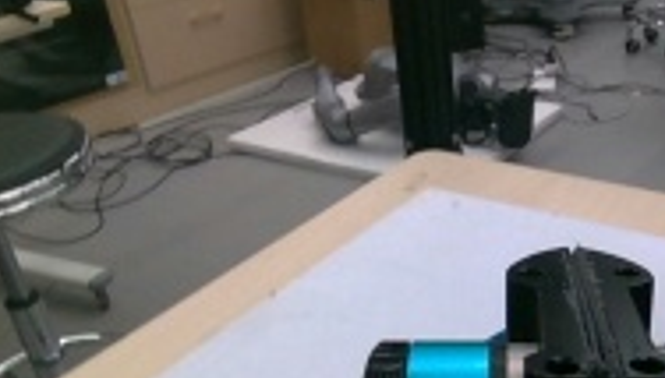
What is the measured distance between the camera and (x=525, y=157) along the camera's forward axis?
2.252 m

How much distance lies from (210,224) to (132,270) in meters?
0.250

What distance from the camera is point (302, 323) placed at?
52.5cm

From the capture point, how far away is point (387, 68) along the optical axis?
2354 millimetres

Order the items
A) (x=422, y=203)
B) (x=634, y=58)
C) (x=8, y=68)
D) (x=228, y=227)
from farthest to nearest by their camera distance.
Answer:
(x=634, y=58)
(x=8, y=68)
(x=228, y=227)
(x=422, y=203)

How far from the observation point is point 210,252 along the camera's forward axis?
197.9 centimetres

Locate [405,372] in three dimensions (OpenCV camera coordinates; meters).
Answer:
(0.008, 0.021, 0.088)

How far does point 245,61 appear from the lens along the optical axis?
125.82 inches

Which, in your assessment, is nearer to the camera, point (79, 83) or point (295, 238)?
point (295, 238)

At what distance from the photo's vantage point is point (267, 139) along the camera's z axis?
8.373ft

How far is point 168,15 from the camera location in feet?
9.675

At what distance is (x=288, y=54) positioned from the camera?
3.322m

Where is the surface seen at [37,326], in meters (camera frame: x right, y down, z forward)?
(-0.437, 0.214, 1.263)

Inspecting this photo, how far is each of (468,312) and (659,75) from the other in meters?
2.572

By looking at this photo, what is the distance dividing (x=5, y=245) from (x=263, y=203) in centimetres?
102.0

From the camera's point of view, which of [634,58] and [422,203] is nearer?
[422,203]

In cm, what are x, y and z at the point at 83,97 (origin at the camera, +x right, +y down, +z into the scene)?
(-79.5, -29.0, 280.7)

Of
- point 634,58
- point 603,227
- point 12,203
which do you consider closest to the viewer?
point 603,227

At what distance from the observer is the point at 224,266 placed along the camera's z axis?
190.7cm

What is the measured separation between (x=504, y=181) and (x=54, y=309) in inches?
54.85

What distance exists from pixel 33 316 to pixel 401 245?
2.728 ft

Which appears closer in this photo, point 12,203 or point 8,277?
point 12,203

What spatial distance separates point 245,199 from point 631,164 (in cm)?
109.3
